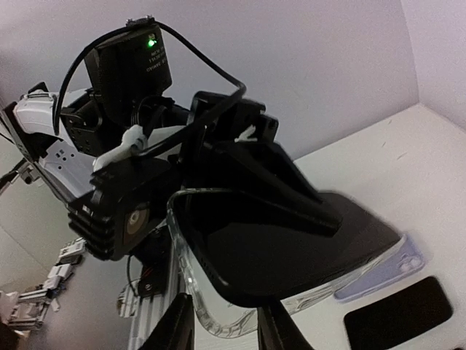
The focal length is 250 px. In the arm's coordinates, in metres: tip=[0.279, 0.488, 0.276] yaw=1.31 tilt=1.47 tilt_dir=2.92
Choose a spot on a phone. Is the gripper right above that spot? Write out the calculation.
Phone: pixel (386, 324)
Going straight down, the gripper lands at: (226, 303)
Gap right in the image ~ 0.099 m
Gap up in the image ~ 0.045 m, ignoring height (the point only appears below the landing spot because of the viewpoint)
Image right, in the arm's axes = (cos(yaw), sin(yaw)) = (cos(1.31), sin(1.31)) = (0.258, 0.966)
Image up, in the arm's axes = (-sin(yaw), cos(yaw)) = (-0.966, 0.258)
Move = gap right * image right + gap up * image up = 0.099 * (0.258, 0.966) + 0.045 * (-0.966, 0.258) = (-0.018, 0.107) m
Goal = tip + move = (0.279, 0.488) + (-0.018, 0.107) = (0.261, 0.595) m
Distance to move = sqrt((-0.018)**2 + 0.107**2) = 0.109 m
Lined up (within 0.02 m)? 0.109 >= 0.02, so no
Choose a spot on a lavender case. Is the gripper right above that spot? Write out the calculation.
Lavender case: pixel (406, 262)
Going straight down, the gripper lands at: (226, 303)
Gap right in the image ~ 0.165 m
Gap up in the image ~ 0.120 m
Image right, in the arm's axes = (cos(yaw), sin(yaw)) = (cos(1.31), sin(1.31)) = (0.258, 0.966)
Image up, in the arm's axes = (-sin(yaw), cos(yaw)) = (-0.966, 0.258)
Move = gap right * image right + gap up * image up = 0.165 * (0.258, 0.966) + 0.120 * (-0.966, 0.258) = (-0.073, 0.190) m
Goal = tip + move = (0.279, 0.488) + (-0.073, 0.190) = (0.206, 0.678) m
Distance to move = sqrt((-0.073)**2 + 0.190**2) = 0.204 m
Lined up (within 0.02 m)? 0.204 >= 0.02, so no
